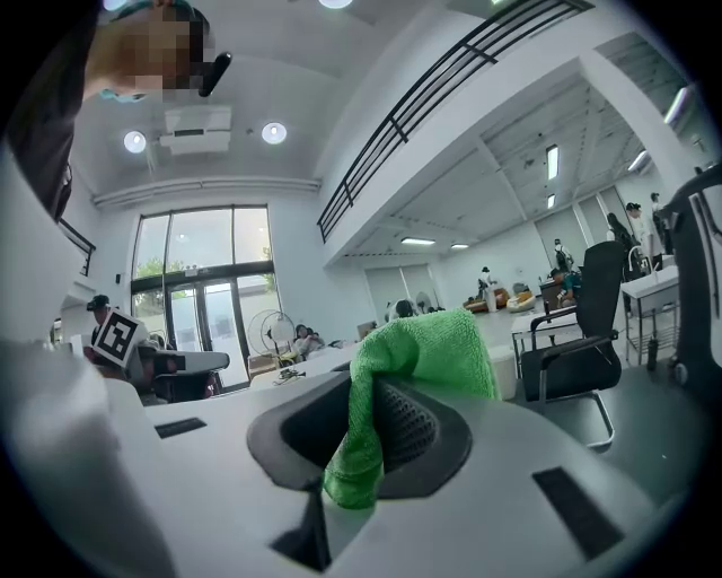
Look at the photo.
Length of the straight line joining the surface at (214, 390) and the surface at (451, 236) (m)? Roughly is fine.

7.18

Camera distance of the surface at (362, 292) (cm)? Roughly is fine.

478

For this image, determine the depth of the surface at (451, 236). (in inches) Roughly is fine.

184

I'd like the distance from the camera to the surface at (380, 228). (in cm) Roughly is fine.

355

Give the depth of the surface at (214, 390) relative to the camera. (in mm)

2602

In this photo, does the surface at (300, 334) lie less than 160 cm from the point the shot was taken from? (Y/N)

N

